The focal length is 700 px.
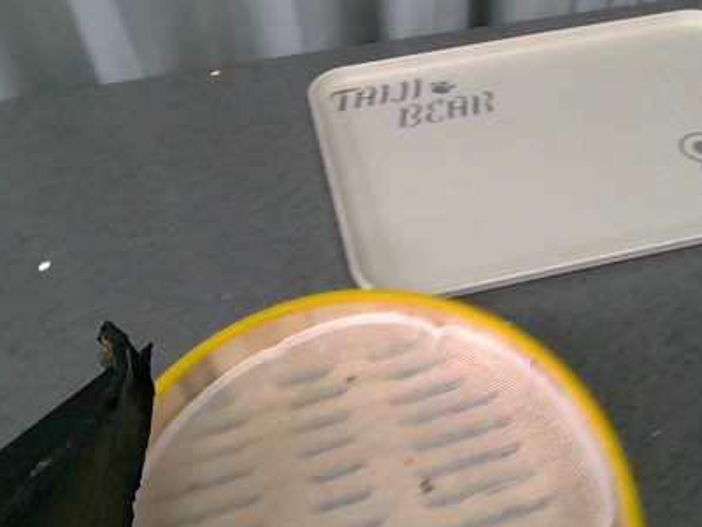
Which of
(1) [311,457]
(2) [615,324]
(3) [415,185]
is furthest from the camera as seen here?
(3) [415,185]

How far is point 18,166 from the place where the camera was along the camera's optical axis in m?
0.579

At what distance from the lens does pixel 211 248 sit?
0.477 metres

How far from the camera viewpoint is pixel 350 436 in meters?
0.336

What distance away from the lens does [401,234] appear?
47.0 centimetres

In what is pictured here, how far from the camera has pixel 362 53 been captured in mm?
650

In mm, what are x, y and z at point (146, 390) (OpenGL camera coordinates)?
(-28, -18, -99)

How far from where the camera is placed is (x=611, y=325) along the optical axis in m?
0.402

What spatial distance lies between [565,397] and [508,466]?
4.1cm

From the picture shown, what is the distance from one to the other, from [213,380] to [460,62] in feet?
1.321

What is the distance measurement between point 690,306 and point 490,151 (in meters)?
0.188

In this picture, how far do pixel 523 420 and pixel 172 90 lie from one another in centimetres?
45.8

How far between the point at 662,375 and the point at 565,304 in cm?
6.7

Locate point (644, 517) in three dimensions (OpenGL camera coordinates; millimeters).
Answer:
(137, -118, -324)

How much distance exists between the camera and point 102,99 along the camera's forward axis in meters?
0.642

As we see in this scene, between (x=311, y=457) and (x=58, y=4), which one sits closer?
(x=311, y=457)

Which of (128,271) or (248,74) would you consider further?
(248,74)

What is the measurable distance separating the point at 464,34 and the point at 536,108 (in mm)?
135

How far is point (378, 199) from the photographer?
1.629ft

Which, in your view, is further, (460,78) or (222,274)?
(460,78)

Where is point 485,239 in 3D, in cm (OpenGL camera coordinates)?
(8.8, 1.6, -45.9)

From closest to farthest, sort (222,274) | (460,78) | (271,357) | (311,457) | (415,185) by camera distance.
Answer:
1. (311,457)
2. (271,357)
3. (222,274)
4. (415,185)
5. (460,78)

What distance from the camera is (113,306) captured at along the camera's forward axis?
17.70 inches
